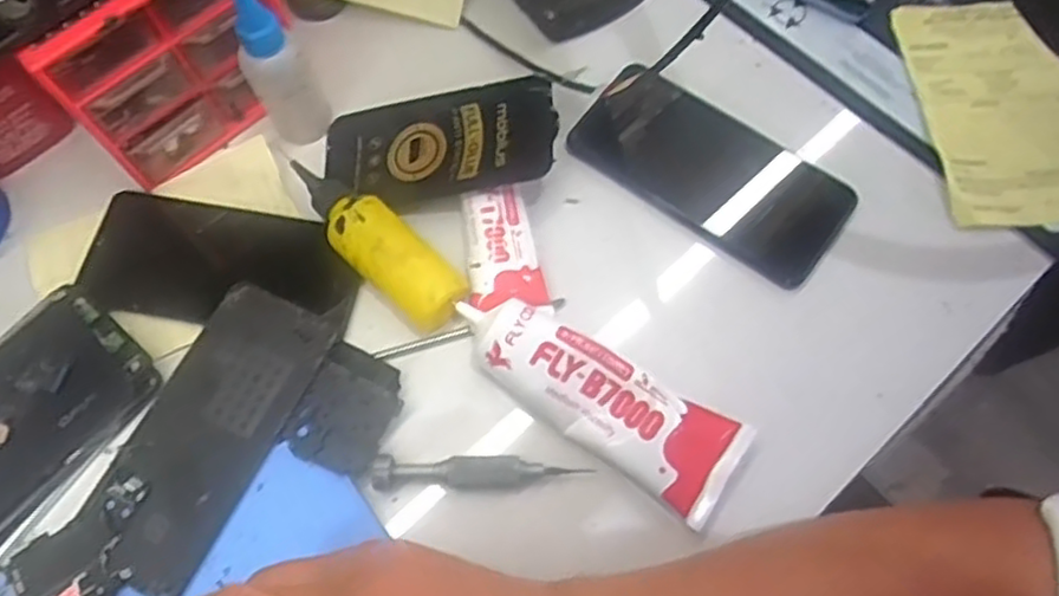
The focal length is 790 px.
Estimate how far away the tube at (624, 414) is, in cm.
39.8
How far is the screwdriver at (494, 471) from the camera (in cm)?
39.4
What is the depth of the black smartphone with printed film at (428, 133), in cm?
45.9
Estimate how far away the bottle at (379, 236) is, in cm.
43.2
